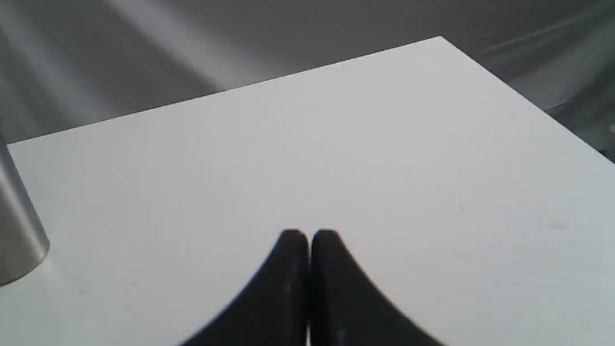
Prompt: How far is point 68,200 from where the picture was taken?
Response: 19.8 inches

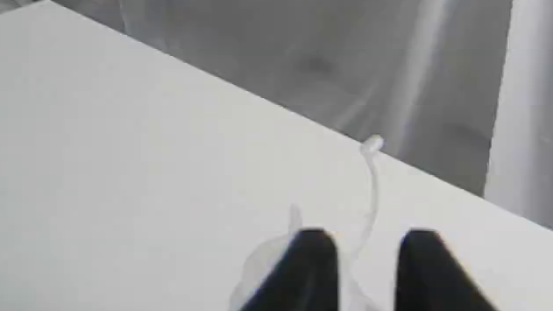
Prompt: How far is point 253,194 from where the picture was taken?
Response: 28.9 inches

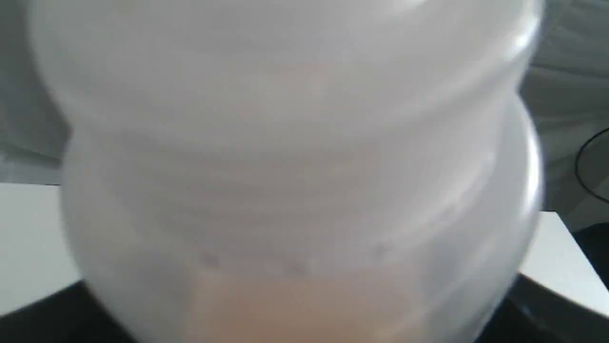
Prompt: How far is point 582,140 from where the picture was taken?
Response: 44.2 inches

